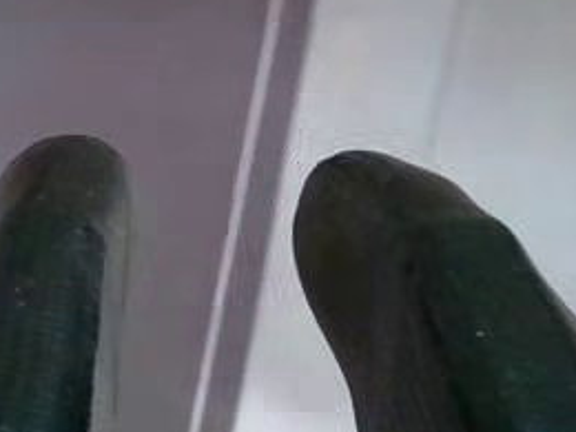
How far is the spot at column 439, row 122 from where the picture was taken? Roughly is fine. 26 inches
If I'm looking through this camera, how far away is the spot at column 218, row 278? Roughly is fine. 26 inches
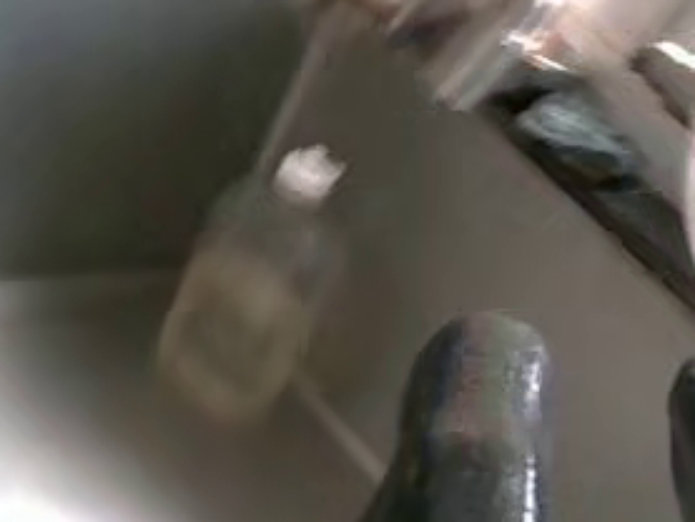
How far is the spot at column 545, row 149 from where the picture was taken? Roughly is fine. 20 inches
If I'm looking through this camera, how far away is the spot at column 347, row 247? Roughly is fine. 24 inches
